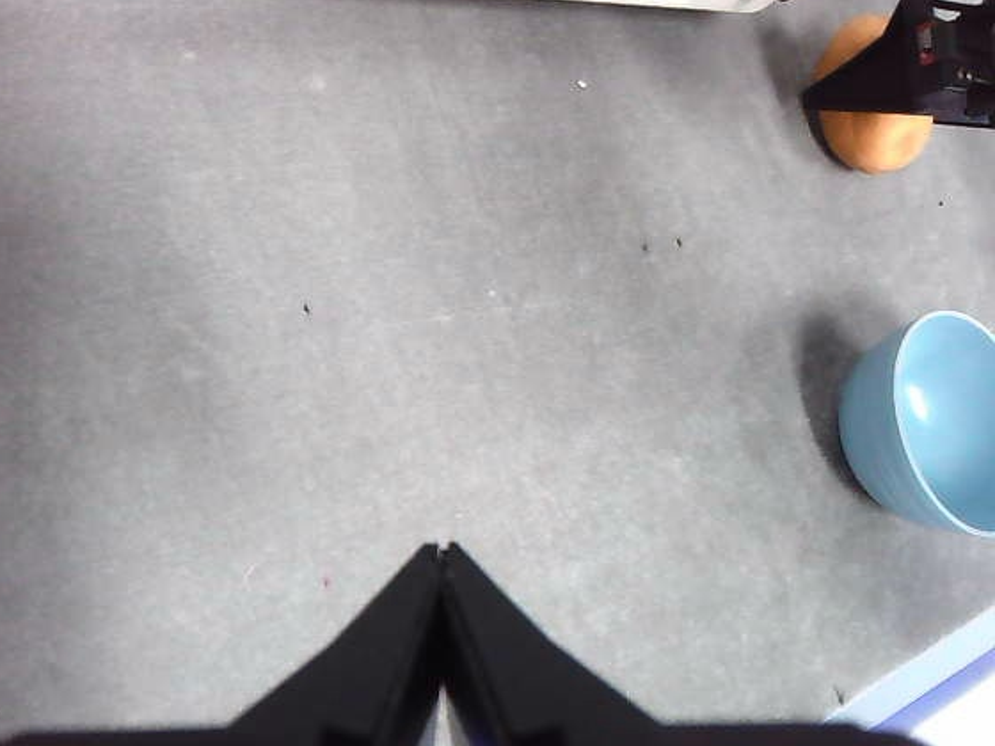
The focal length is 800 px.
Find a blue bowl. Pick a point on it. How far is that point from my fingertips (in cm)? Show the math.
Where the fingertips would meet: at (446, 601), depth ≈ 12.3 cm
Blue bowl: at (917, 396), depth ≈ 47.7 cm
Forward = object depth − fingertip depth = 47.7 − 12.3 = 35.4 cm
Right of the fingertips ≈ 28.0 cm
Down from the fingertips ≈ -3.6 cm
Distance = √(forward² + right² + down²) = √(35.4² + 28.0² + (-3.6)²) = 45.3 cm
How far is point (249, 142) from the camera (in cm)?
34.0
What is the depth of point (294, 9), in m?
0.363
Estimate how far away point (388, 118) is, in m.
0.372
